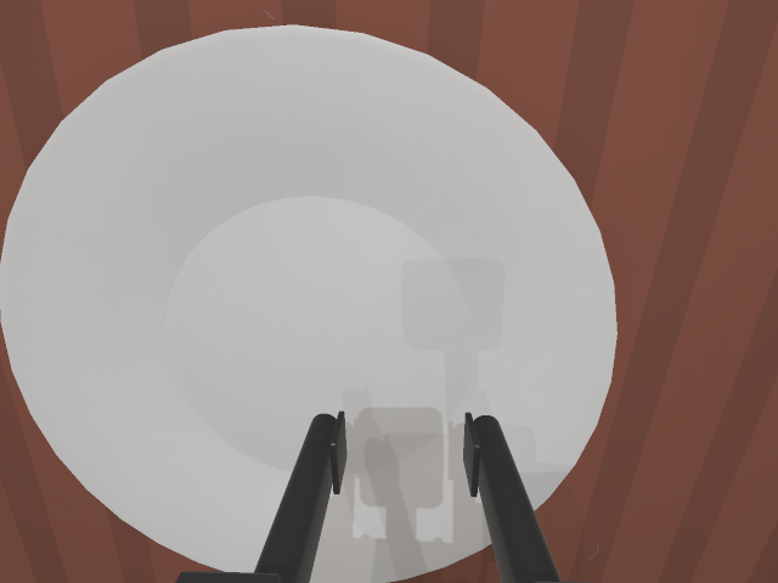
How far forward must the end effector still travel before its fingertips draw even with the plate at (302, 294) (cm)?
3.7 cm ahead.
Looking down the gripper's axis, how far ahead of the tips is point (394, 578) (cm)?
Approx. 2.0 cm.
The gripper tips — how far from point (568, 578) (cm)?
I'd put it at 17.5 cm.
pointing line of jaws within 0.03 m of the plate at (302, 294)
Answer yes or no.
no
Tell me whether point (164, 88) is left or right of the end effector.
From what I can see, left.
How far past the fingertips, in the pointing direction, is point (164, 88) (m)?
Roughly 0.018 m.
